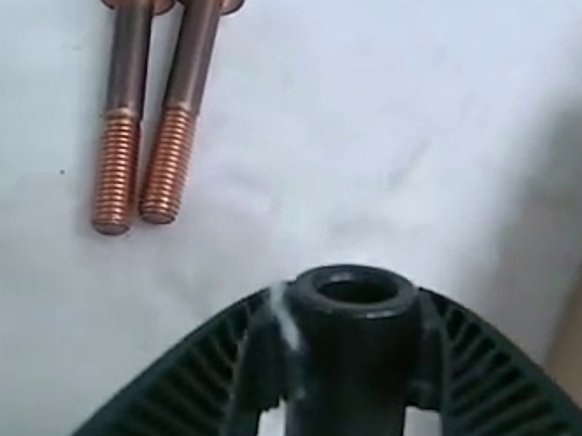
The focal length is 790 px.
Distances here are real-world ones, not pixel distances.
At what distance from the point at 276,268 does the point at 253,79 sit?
5.7 cm

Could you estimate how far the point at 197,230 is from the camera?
204 millimetres

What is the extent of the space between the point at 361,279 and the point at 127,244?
0.087 metres

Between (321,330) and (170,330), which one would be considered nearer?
(321,330)

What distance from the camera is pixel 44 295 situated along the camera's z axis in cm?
19.2

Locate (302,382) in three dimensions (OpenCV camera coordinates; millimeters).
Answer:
(2, 25, 123)

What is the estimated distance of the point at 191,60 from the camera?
0.700ft

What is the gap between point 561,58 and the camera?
24.8 cm

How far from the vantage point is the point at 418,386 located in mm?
123

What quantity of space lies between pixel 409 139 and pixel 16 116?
0.105 meters

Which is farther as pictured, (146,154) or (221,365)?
(146,154)

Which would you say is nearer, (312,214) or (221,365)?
(221,365)

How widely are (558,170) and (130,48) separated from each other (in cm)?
12.7

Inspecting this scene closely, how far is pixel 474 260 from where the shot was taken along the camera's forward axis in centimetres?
21.4

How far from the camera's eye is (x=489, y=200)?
22.2cm

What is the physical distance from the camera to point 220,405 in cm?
10.5

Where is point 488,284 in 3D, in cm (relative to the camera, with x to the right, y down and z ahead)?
(5.4, 1.8, 21.2)
